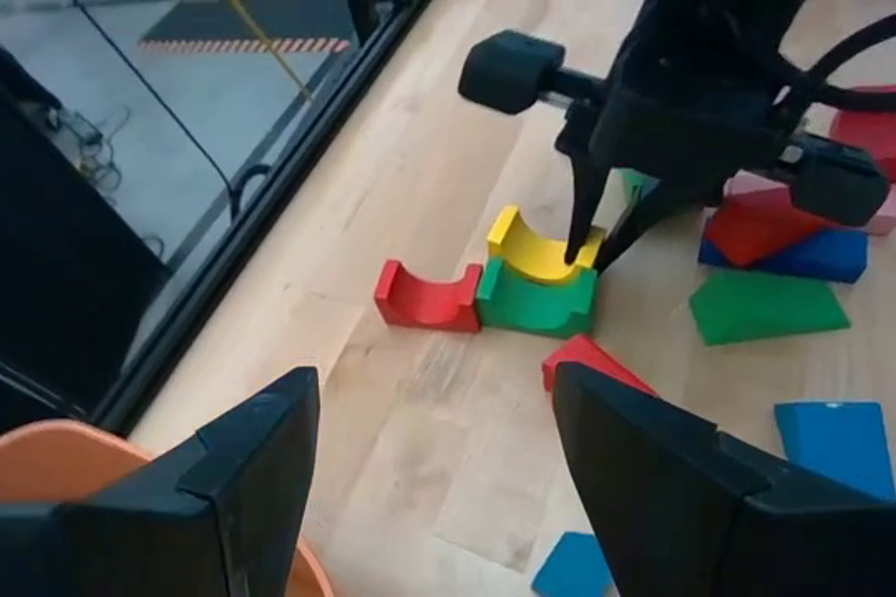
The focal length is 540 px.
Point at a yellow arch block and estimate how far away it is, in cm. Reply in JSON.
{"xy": [531, 254], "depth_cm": 31.7}
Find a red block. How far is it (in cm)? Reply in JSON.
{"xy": [420, 304], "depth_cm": 32.7}
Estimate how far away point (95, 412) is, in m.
0.342
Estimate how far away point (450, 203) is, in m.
0.385
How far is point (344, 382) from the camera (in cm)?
32.3
